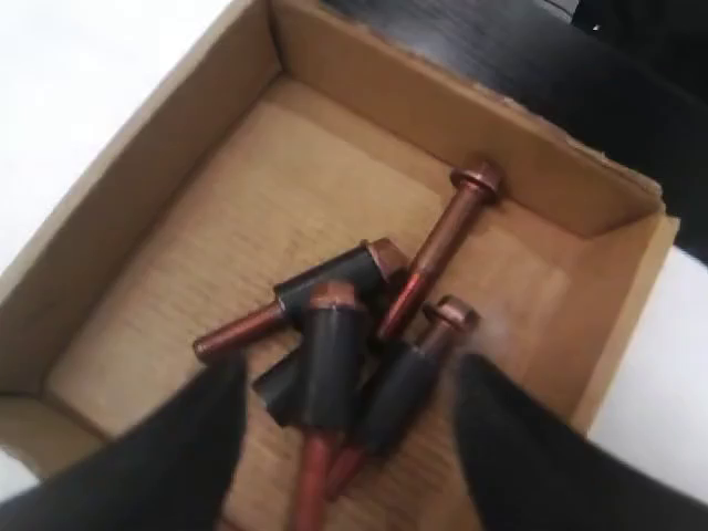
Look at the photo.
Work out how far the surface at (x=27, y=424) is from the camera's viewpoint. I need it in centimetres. The range from the camera to the surface at (x=27, y=424) is 17.1 centimeters.
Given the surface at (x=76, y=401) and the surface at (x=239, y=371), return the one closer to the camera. Comparing the surface at (x=76, y=401) and the surface at (x=239, y=371), the smaller distance from the camera belongs to the surface at (x=239, y=371).
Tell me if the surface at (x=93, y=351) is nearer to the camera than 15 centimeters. nope
